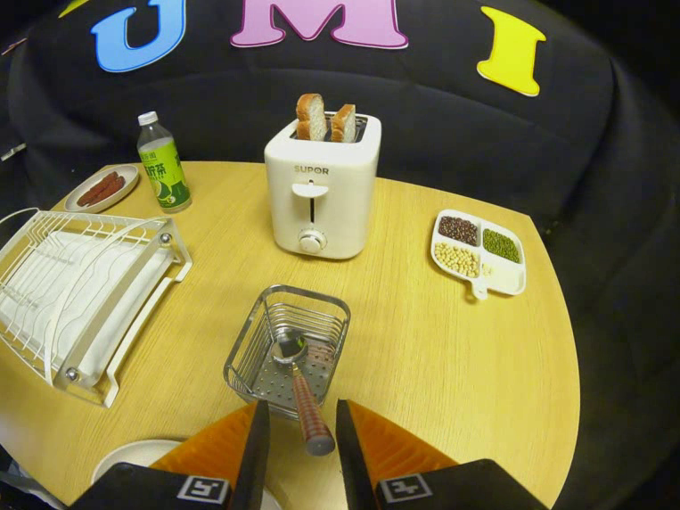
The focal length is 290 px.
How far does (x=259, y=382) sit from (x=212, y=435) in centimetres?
15.8

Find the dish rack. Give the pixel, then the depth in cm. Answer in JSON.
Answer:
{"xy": [72, 300], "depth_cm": 27.6}

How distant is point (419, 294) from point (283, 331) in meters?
0.170

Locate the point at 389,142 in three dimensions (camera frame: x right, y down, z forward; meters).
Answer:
(0.113, -0.284, 0.591)

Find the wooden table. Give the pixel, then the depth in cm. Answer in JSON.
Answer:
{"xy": [442, 367], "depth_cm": 27.0}

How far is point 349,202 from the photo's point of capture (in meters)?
0.309

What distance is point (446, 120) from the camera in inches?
21.01

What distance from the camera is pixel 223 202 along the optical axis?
46.1cm

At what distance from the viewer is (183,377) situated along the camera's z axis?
23.9 cm

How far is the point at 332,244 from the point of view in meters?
0.348

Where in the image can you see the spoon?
(299, 385)

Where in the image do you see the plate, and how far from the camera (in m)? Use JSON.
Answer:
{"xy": [130, 458], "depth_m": 0.150}

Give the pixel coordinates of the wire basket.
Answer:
(287, 339)

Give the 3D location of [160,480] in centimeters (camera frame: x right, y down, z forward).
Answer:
(-5.0, 7.3, 4.6)

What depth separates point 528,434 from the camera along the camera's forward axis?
0.205 m

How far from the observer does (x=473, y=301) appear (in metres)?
0.337

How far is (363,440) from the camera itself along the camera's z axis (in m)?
0.093

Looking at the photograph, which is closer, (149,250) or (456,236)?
(149,250)

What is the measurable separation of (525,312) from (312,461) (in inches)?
12.93

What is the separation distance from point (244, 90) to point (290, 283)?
49.8 centimetres

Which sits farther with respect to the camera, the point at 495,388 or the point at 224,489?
the point at 495,388
